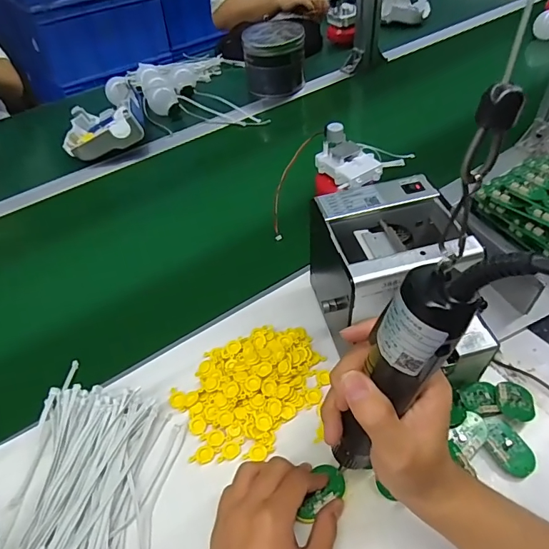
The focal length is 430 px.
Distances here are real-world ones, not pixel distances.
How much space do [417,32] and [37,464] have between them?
1.208 meters

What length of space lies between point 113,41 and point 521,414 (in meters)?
1.983

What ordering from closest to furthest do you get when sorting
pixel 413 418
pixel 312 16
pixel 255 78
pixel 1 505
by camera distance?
pixel 413 418 < pixel 1 505 < pixel 255 78 < pixel 312 16

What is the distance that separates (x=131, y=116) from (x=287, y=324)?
49.5 cm

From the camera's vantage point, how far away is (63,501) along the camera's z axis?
37.1 cm

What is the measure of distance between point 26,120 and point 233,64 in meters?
0.558

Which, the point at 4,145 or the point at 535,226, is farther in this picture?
the point at 4,145

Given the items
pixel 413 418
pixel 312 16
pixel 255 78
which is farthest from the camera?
pixel 312 16

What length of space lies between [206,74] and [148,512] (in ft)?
3.004

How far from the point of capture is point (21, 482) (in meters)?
0.410

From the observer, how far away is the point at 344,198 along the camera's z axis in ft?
1.431

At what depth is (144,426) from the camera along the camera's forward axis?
424 millimetres

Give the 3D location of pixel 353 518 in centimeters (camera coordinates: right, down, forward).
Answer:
(7.0, 21.7, 38.0)

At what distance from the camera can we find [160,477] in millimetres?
403

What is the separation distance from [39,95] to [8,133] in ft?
4.336

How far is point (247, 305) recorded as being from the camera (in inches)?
21.48

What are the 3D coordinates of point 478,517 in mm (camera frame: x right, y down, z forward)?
(141, 167, 295)

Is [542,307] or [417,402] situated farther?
[542,307]

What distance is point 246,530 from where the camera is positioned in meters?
0.314

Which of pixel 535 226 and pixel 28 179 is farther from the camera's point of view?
pixel 28 179

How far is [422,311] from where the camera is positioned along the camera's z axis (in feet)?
0.705

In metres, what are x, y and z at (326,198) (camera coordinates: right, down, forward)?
(0.053, -0.077, 0.434)

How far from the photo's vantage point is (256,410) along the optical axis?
1.414ft
